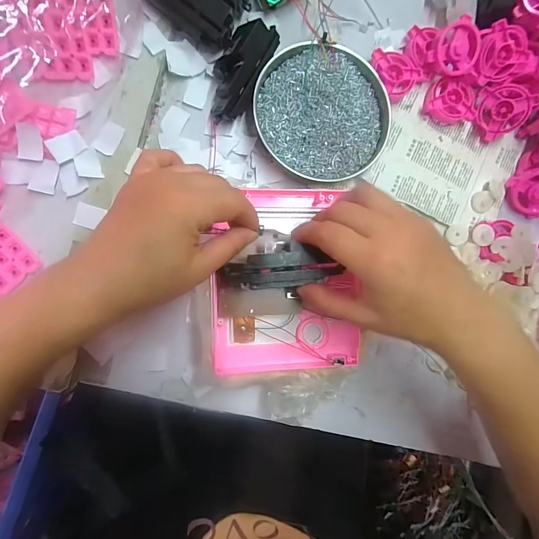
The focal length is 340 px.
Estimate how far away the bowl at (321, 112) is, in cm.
34.3
